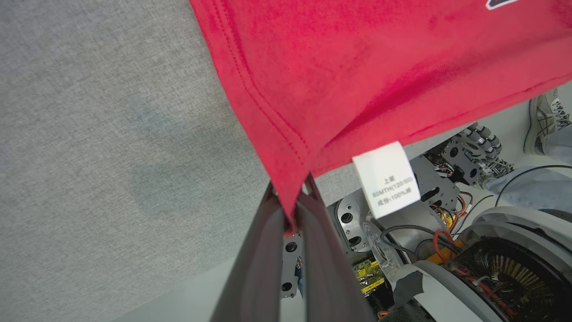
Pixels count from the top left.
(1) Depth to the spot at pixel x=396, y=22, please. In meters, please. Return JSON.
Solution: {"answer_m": 0.155}
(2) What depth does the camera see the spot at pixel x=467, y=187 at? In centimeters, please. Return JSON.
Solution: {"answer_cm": 61.6}
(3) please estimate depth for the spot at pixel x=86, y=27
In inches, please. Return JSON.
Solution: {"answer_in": 4.4}
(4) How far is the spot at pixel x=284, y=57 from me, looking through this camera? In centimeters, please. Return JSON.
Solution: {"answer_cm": 14.3}
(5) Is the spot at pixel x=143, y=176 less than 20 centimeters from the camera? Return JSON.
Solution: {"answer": true}
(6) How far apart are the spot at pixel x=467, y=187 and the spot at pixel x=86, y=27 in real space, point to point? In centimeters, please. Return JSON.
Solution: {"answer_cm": 82.6}
